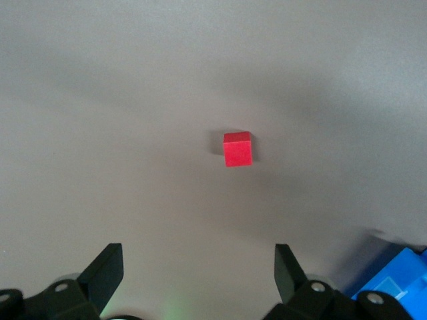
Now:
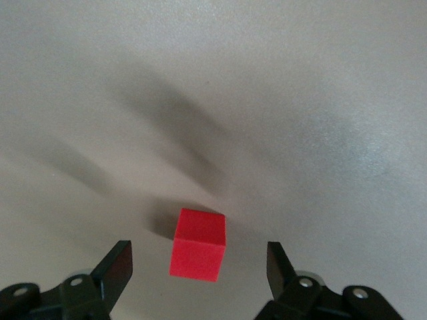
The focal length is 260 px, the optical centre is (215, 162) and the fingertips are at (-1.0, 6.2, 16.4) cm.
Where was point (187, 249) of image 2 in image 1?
[231, 148]
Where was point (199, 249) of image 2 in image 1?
[237, 146]
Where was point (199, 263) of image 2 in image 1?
[239, 155]
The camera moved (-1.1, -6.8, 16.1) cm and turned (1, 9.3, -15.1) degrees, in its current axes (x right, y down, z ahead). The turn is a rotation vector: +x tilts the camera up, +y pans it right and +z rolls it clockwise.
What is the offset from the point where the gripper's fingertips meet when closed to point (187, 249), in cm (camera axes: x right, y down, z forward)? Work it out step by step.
Match in image 1: (231, 148)
Lens distortion: small
With the camera's turn undone = (231, 148) rotated by (-1, -9.3, 15.1) degrees = (192, 152)
Parallax in y = 152 - 249 = -97 px
Pixels from centre = 152 - 162 = -10 px
Depth = (focal length * move down - pixels from centre * move ahead) / parallax = (260 * (-6.8) - (-10) * 16.1) / (-97) = (-1768 - (-161)) / (-97) = -1607 / (-97) = 16.6 cm
Right of the camera = (x - centre x) * depth / focal length = (187 - 215) * 16.6 / 260 = -1.8 cm
Down from the camera = (y - centre y) * depth / focal length = (249 - 162) * 16.6 / 260 = 5.6 cm
From the fingertips = (right, down, depth) - fingertips = (-1.8, 5.6, 16.6) - (-1.0, 6.2, 16.4) = (-0.8, -0.6, 0.2) cm
Is that point where the fingertips would close? yes
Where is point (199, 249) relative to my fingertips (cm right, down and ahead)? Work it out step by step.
Match in image 1: (237, 146)
Lens distortion: small
With the camera's turn undone = (237, 146) rotated by (-1, -9.3, 15.1) degrees = (198, 151)
Parallax in y = 151 - 249 = -98 px
Pixels from centre = 151 - 162 = -11 px
Depth = (focal length * move down - pixels from centre * move ahead) / parallax = (260 * (-6.8) - (-11) * 16.1) / (-98) = (-1768 - (-177.1)) / (-98) = -1590.9 / (-98) = 16.2 cm
Right of the camera = (x - centre x) * depth / focal length = (199 - 215) * 16.2 / 260 = -1.0 cm
Down from the camera = (y - centre y) * depth / focal length = (249 - 162) * 16.2 / 260 = 5.4 cm
From the fingertips = (right, down, depth) - fingertips = (-1.0, 5.4, 16.2) - (-1.0, 6.2, 16.4) = (0.0, -0.8, -0.2) cm
Is that point where the fingertips would close? yes
